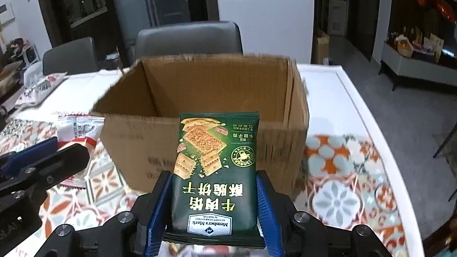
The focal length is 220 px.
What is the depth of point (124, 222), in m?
0.07
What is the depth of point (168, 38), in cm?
68.2
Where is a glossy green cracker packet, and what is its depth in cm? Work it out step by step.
Location: (218, 174)
Opposite edges: (173, 180), (255, 180)
Span in pixels = 255 - 173 = 82 px
Physical span ≈ 4.2 cm
Depth = focal length × physical span / span in pixels = 220 × 4.2 / 82 = 11.3 cm
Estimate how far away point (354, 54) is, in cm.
231.1
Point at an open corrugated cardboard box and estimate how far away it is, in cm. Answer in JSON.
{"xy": [210, 100], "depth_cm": 34.6}
